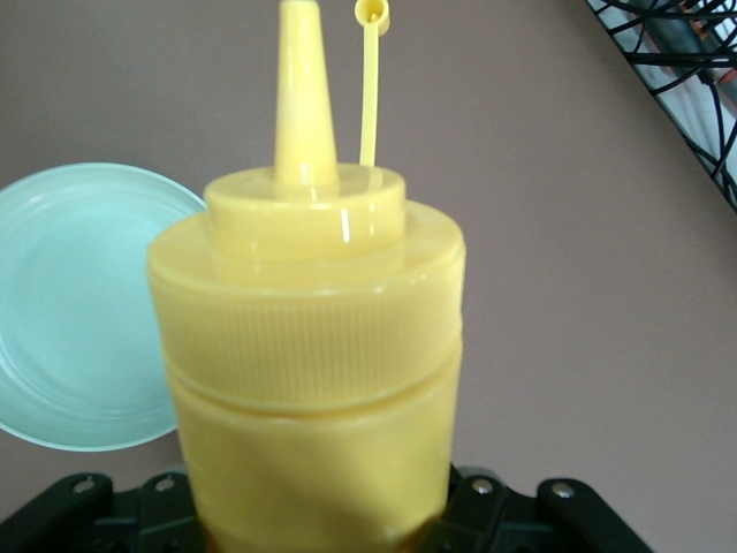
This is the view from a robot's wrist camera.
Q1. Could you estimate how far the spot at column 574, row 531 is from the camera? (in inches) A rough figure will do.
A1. 4

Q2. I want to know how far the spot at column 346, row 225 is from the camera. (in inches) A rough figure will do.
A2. 3

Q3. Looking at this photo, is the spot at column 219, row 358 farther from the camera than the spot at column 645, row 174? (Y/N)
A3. N

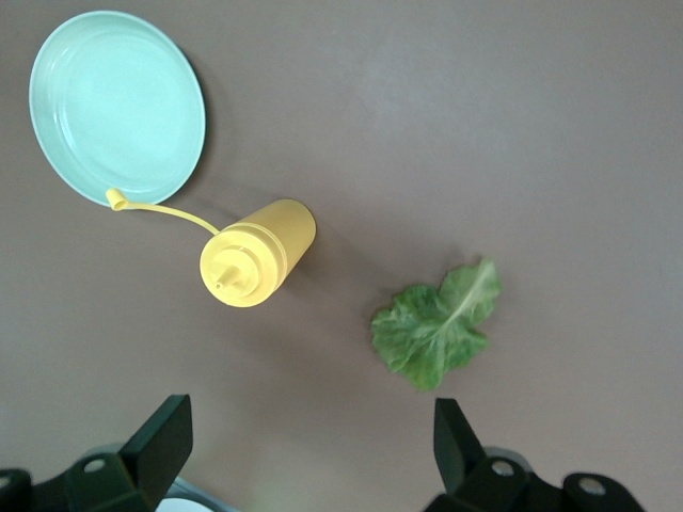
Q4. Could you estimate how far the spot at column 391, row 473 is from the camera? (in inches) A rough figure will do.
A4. 21

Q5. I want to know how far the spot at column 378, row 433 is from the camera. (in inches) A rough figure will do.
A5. 21

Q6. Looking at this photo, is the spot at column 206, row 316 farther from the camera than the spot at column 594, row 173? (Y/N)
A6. Y

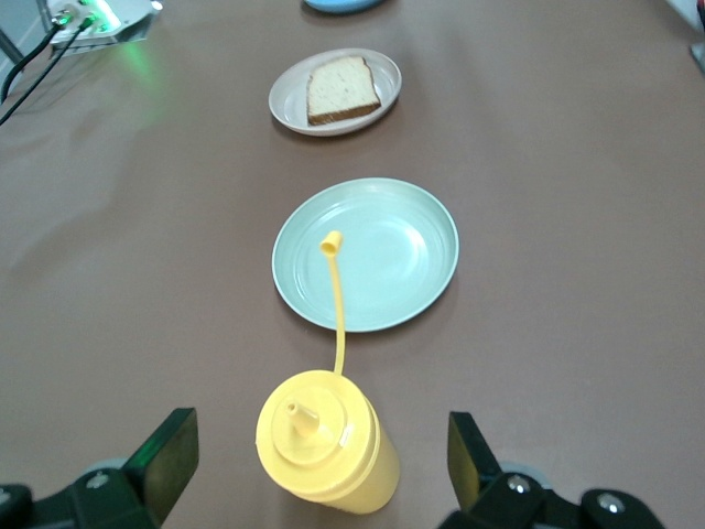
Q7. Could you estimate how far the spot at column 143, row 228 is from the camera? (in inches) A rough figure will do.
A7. 22

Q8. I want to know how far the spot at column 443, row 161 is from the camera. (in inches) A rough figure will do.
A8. 21

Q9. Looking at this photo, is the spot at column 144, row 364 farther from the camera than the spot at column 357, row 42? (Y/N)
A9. N

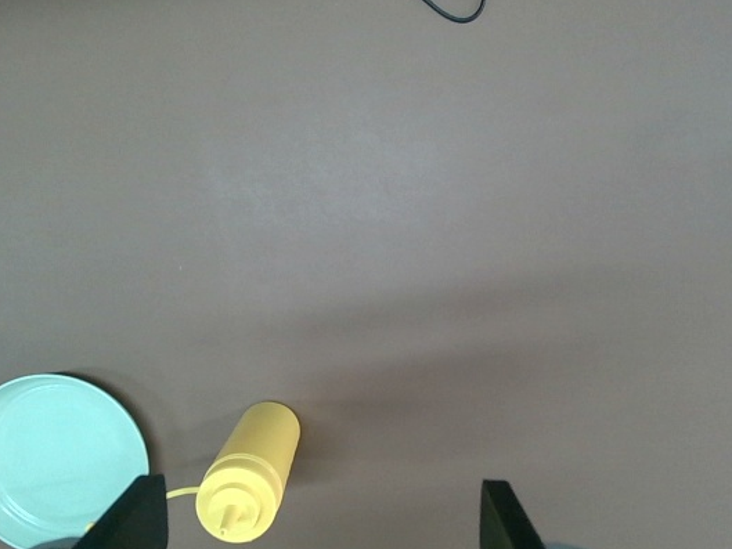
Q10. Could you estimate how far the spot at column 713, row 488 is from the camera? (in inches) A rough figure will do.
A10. 22

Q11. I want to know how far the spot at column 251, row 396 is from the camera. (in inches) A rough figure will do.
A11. 22

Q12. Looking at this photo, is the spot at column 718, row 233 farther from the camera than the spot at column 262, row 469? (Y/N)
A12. Y

